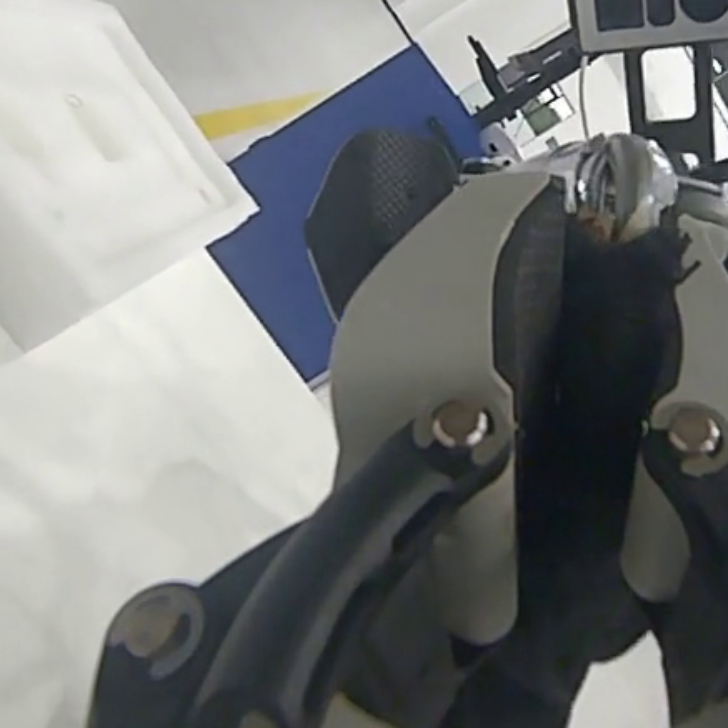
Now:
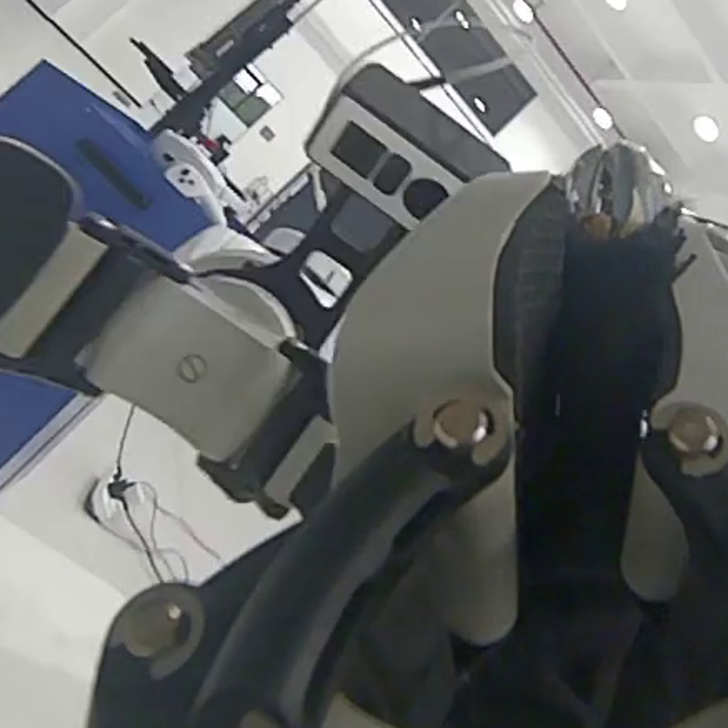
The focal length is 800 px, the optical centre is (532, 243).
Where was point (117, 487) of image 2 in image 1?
hidden
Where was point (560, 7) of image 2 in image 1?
out of view
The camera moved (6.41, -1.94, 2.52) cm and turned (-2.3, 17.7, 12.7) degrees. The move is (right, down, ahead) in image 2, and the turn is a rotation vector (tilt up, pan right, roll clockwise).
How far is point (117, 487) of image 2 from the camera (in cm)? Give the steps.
Same point in image 1: hidden, so can't triangulate
Depth ≈ 207.3 cm
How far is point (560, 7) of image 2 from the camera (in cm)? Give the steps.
Same point in image 1: out of view, so can't triangulate
Depth ≈ 683.7 cm
